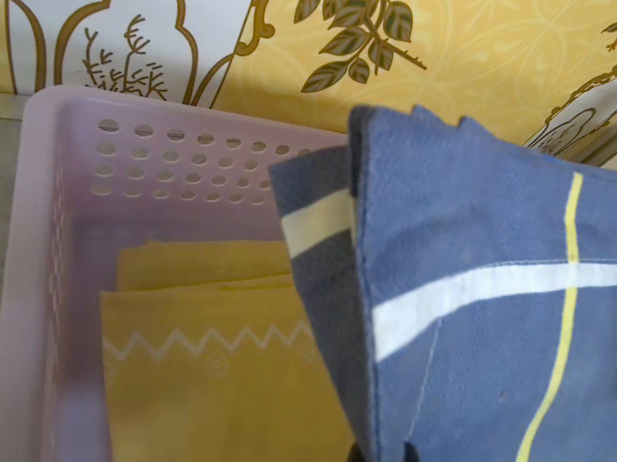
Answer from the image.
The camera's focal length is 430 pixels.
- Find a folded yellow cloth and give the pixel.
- [210, 415]
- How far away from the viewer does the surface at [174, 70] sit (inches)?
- 12.8 inches.
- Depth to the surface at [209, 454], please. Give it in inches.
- 8.0 inches.
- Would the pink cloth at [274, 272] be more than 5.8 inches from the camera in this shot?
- Not in this picture.
